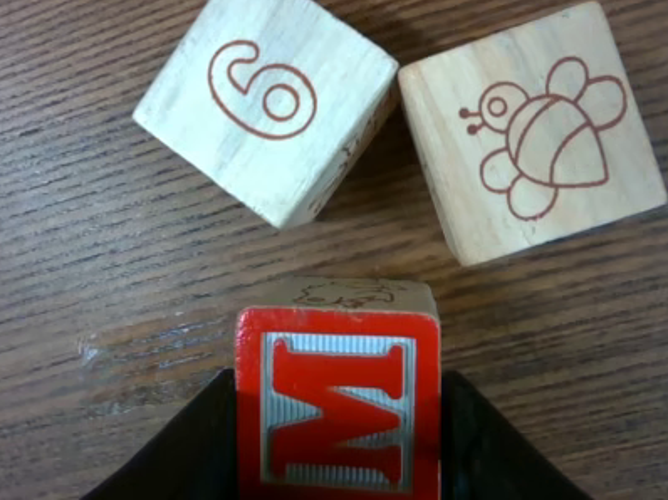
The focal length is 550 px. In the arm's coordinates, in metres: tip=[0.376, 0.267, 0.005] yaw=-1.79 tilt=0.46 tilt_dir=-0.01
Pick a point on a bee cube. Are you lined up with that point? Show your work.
Bee cube: pixel (527, 130)
Where the gripper would land: (340, 396)
Offset right in the picture ≈ 0.028 m
Offset up in the picture ≈ 0.044 m
Picture right, in the arm's axes = (cos(yaw), sin(yaw)) = (cos(-1.79), sin(-1.79)) = (-0.217, -0.976)
Picture up, in the arm's axes = (-sin(yaw), cos(yaw)) = (0.976, -0.217)
Move = offset right · picture right + offset up · picture up = 0.028 · (-0.217, -0.976) + 0.044 · (0.976, -0.217) = (0.037, -0.037) m
Goal = tip + move = (0.376, 0.267) + (0.037, -0.037) = (0.413, 0.230) m
Distance to move = √(0.037² + (-0.037)²) = 0.052 m
Lined up (within 0.02 m)? 0.052 ≥ 0.02, so no
